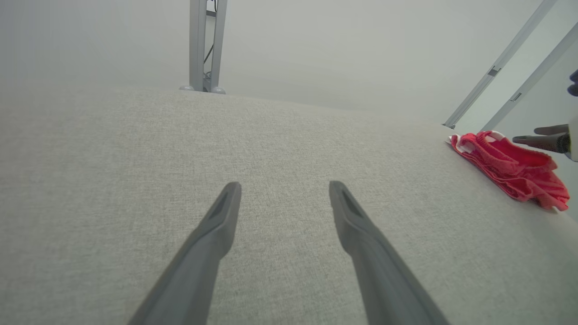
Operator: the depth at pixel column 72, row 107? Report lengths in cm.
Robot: 20.1 cm
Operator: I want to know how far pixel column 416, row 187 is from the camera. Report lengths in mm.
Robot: 246 mm
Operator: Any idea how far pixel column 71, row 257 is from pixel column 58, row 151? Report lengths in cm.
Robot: 9.0 cm
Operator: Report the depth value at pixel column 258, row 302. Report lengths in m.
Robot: 0.119 m
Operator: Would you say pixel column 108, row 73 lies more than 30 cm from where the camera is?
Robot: yes
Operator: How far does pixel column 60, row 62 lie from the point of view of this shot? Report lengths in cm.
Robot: 43.4 cm
